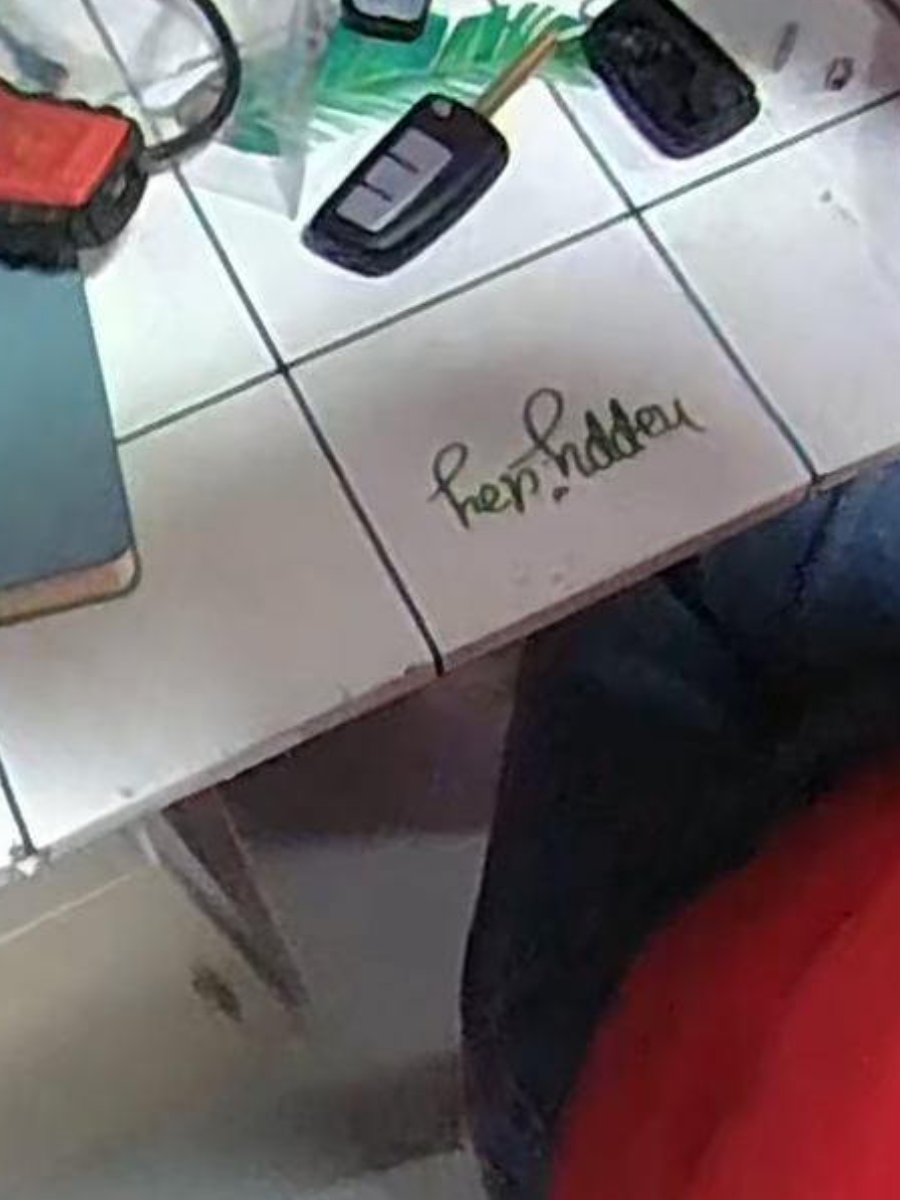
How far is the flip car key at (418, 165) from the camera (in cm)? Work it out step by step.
Opposite edges: (559, 25), (334, 266)
True size ≈ 10.3 cm
Apparent size = √((559 − 334)² + (266 − 25)²) = 330 px
Focal length ≈ 1500 px
Depth = focal length × true size ÷ apparent size = 1500 × 10.3 ÷ 330 = 46.8 cm
